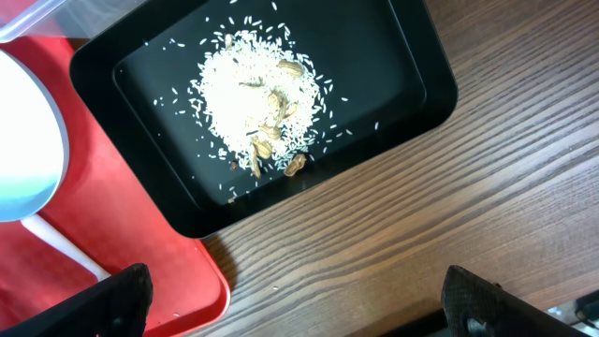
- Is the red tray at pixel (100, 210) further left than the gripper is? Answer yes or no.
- Yes
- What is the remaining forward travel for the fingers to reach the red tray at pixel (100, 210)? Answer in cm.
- 20.2 cm
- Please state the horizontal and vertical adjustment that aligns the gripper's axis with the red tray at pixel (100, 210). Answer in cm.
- 21.2 cm to the left; 10.5 cm down
